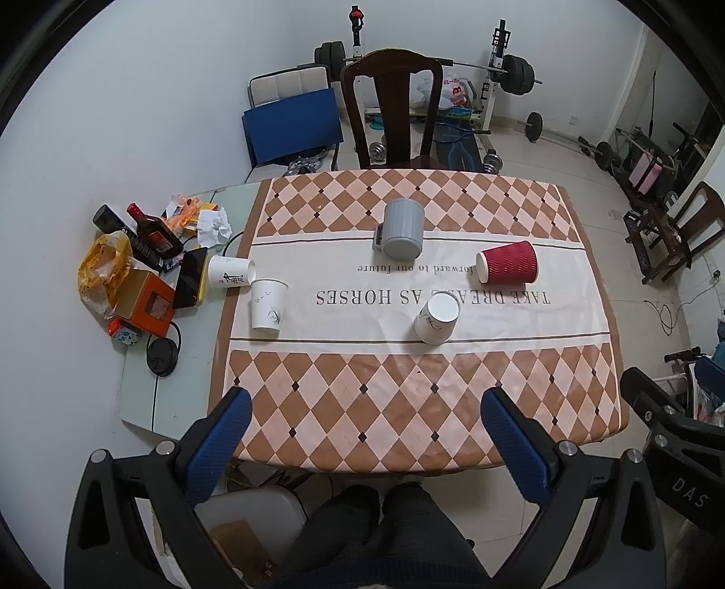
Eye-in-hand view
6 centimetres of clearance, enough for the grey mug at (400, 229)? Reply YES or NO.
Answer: NO
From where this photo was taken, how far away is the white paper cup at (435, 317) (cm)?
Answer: Approx. 40.8 centimetres
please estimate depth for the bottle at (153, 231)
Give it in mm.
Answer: Approx. 515 millimetres
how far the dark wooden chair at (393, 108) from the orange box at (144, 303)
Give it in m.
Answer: Approx. 1.091 metres
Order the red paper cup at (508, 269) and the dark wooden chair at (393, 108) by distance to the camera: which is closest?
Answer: The red paper cup
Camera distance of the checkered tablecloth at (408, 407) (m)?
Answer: Approx. 0.439 metres
